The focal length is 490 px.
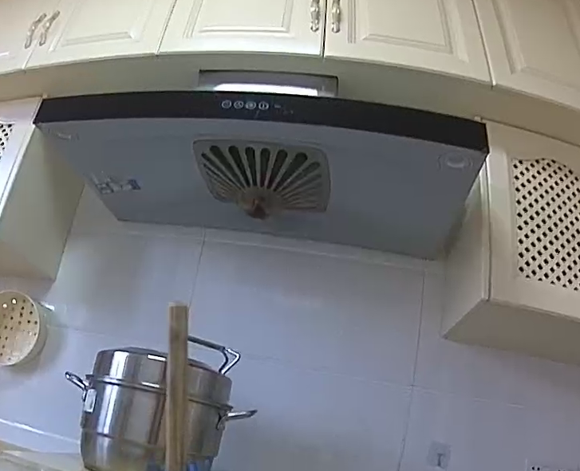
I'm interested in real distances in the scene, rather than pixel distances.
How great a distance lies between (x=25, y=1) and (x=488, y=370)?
5.571ft

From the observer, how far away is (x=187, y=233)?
1374mm

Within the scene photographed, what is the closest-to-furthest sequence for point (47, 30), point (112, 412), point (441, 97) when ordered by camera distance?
point (112, 412) < point (441, 97) < point (47, 30)

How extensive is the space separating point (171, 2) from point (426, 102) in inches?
26.30

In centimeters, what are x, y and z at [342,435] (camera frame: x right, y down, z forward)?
(14.2, 47.3, 112.2)

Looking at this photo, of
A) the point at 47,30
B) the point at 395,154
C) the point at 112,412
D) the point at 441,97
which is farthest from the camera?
the point at 47,30

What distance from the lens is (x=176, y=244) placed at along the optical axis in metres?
1.362

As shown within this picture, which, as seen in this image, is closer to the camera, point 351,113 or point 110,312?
point 351,113

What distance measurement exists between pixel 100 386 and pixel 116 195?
598 millimetres

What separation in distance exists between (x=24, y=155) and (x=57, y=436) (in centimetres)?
78.3

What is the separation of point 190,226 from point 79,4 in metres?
0.742

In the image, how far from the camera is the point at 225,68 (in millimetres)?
1110

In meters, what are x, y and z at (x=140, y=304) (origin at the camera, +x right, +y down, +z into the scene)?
(-0.411, 0.184, 1.295)

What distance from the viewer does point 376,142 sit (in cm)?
89.4

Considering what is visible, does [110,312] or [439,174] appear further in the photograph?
[110,312]

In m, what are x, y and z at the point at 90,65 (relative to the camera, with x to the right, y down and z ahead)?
(-0.465, -0.451, 1.119)

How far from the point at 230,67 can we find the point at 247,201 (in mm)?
323

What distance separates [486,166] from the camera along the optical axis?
1044mm

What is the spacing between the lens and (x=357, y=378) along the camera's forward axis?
117.9 centimetres

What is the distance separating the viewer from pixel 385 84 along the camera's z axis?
3.549 feet

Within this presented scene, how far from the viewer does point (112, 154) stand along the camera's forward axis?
3.477 feet

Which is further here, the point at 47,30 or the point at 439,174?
the point at 47,30

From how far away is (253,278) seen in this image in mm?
1304
